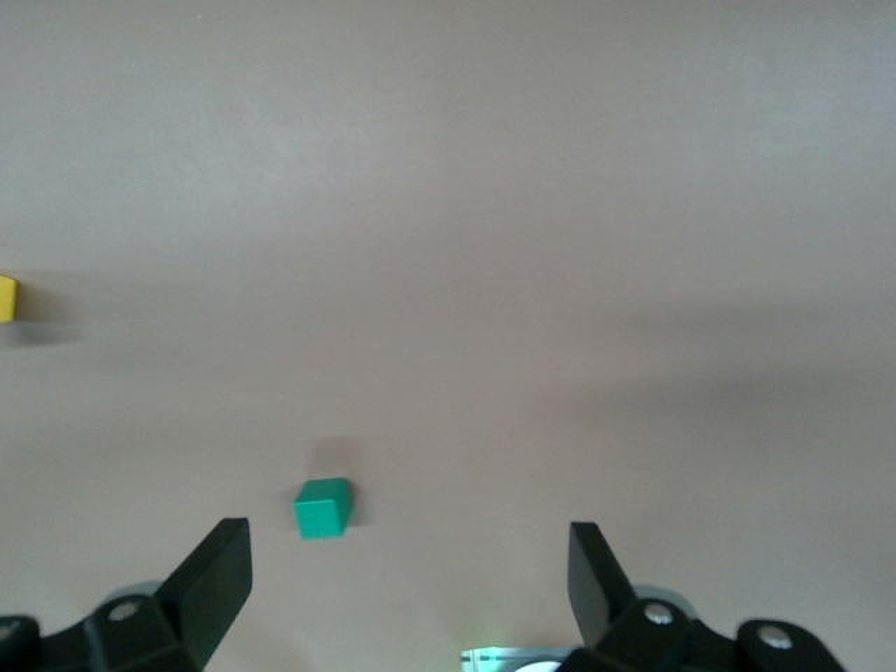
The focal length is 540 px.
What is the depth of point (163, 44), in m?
0.53
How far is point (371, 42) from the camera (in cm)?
52.2
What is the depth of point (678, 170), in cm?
53.9
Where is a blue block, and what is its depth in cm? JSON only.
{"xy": [322, 507], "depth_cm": 59.3}
